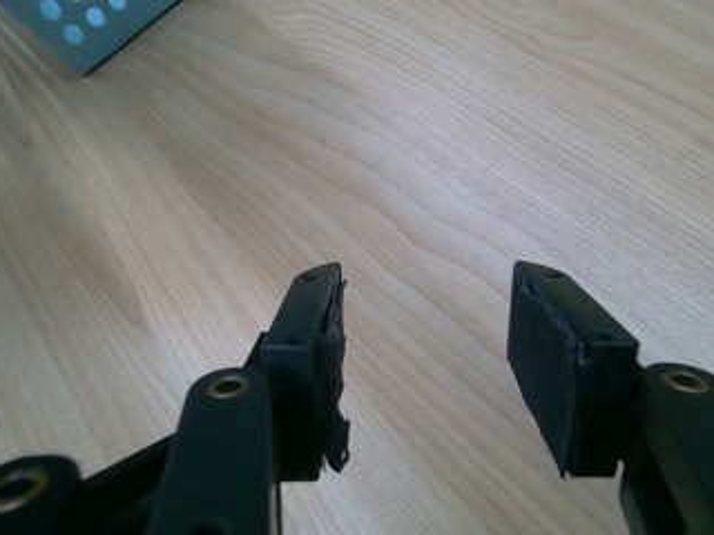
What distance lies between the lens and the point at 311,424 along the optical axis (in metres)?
0.075

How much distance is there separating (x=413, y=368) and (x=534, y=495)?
56 millimetres

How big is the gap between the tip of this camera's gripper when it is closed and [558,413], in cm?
4.3

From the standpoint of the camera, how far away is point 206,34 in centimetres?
27.8

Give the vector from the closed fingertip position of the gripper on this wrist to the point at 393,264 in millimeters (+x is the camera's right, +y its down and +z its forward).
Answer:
(-1, -8, 82)

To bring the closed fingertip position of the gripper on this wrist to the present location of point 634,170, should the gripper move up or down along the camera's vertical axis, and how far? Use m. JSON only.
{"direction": "up", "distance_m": 0.045}

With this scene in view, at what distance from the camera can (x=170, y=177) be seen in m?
0.241

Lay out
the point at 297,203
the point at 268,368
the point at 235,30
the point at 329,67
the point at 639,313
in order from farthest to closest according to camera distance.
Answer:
the point at 235,30 → the point at 329,67 → the point at 297,203 → the point at 639,313 → the point at 268,368

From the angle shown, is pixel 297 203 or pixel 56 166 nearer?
pixel 297 203

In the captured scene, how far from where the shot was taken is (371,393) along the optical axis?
176 millimetres

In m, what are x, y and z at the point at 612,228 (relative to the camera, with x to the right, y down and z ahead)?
(0.097, -0.015, 0.178)

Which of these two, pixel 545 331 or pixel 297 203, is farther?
pixel 297 203

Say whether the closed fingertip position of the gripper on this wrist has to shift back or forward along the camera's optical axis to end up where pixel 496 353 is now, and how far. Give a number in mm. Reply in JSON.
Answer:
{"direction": "forward", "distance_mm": 59}

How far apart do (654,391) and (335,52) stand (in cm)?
23.0

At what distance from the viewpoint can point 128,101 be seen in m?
0.270

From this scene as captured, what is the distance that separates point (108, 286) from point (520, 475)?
0.615 feet

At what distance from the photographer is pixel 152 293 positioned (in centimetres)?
21.6

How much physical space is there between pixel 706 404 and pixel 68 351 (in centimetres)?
23.0

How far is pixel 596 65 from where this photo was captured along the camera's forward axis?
0.207 m

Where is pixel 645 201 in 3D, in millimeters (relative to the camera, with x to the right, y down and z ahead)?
(111, -25, 179)

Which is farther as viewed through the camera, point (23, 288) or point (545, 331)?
point (23, 288)

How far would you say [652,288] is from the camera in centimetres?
16.6

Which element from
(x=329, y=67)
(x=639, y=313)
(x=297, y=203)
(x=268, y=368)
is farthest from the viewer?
(x=329, y=67)

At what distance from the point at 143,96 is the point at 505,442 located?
24.8 centimetres

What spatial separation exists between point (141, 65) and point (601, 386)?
29.4 cm

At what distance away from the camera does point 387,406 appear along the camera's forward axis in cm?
17.2

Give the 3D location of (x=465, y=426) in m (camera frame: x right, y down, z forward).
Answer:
(0.037, 0.054, 0.163)
